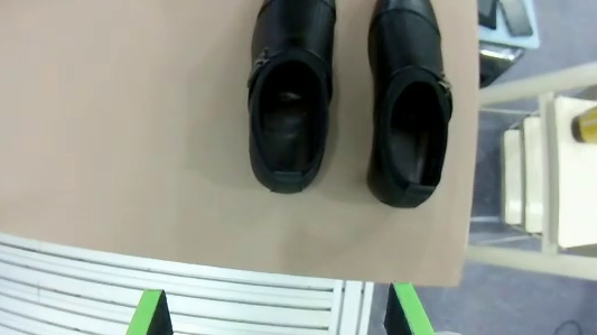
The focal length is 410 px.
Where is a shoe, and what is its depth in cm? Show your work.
Location: (292, 37)
Endpoints: (252, 70), (331, 74)
Size in pixels = √((331 − 252)² + (74 − 70)²) = 79 px
Real size ≈ 7.4 cm
Depth = focal length × real size ÷ size in pixels = 410 × 7.4 ÷ 79 = 38.4 cm
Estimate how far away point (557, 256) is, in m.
0.67
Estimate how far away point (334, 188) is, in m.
0.45
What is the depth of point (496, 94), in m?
0.84
